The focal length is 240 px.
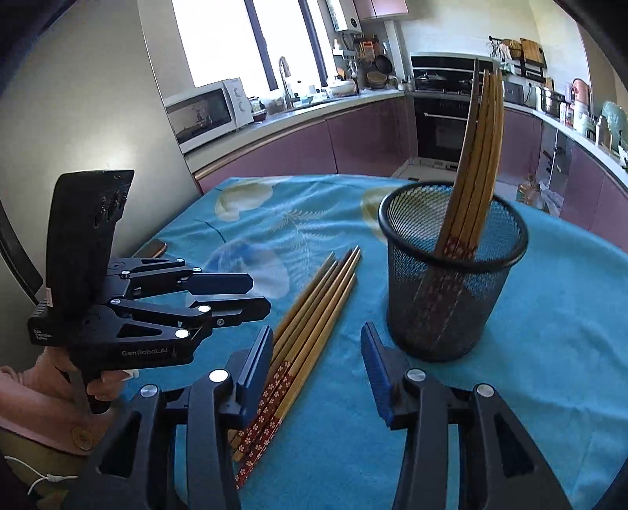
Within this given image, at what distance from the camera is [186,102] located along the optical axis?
636 millimetres

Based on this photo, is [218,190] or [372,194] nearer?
[372,194]

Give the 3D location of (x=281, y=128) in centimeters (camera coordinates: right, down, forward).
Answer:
(-13.2, -55.5, 81.3)

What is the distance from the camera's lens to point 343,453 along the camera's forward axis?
119 mm

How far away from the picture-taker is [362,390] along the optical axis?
0.149 meters

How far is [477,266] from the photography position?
0.280ft

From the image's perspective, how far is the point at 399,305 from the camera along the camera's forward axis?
14.6cm

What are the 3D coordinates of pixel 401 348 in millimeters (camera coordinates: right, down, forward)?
(64, 57, 165)

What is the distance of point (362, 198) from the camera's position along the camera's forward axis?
0.317 meters

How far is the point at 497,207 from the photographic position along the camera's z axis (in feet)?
0.386

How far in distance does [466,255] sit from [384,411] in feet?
0.356

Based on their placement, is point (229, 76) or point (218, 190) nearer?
point (218, 190)

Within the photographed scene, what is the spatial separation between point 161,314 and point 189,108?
925 millimetres

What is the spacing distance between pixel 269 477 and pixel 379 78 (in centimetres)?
297.8

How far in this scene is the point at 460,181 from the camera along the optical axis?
12.6cm

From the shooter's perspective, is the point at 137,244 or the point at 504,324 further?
the point at 137,244

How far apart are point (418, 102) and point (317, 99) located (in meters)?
0.980
